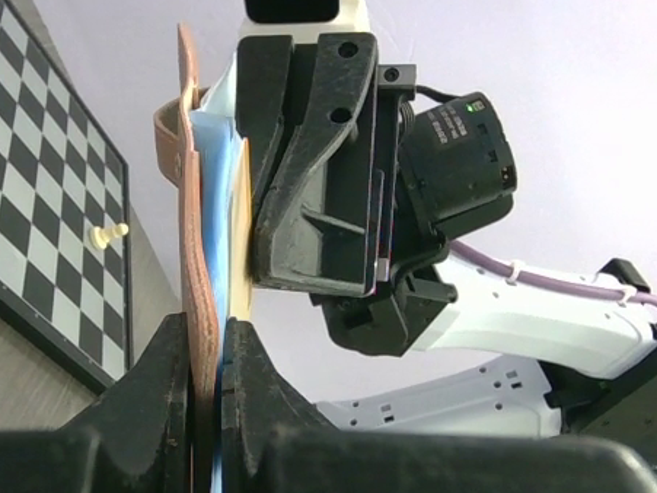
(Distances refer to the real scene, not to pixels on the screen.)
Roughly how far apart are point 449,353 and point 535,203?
0.225m

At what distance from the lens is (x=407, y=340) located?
0.383 m

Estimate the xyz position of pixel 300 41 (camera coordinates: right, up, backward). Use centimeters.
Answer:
(-1.3, 8.8, -27.3)

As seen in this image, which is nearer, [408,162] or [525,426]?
[408,162]

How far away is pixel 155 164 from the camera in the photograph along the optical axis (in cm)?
74.4

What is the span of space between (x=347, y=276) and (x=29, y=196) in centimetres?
32.2

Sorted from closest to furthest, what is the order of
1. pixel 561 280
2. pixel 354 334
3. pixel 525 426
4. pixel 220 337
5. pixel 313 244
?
pixel 220 337 → pixel 313 244 → pixel 354 334 → pixel 561 280 → pixel 525 426

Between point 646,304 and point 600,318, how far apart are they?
5.9cm

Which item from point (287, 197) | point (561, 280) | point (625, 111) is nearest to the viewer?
point (287, 197)

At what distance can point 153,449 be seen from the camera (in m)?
0.070

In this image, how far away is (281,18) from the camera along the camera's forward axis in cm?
28.0

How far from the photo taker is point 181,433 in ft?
0.300

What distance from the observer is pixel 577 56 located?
2.506 ft

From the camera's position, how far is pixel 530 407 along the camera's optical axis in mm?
520

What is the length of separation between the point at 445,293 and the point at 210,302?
29.4 centimetres

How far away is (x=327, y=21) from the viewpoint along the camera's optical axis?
0.279 metres

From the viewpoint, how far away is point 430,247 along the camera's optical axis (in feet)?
1.176

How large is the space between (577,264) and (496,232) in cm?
11.6

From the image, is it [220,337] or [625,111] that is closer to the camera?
[220,337]

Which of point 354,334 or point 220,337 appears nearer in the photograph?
point 220,337

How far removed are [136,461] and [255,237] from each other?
115mm

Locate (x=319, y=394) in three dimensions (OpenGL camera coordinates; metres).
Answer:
(-0.015, -0.210, -0.902)

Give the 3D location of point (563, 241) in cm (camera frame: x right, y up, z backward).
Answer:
(28.6, 0.6, -84.6)
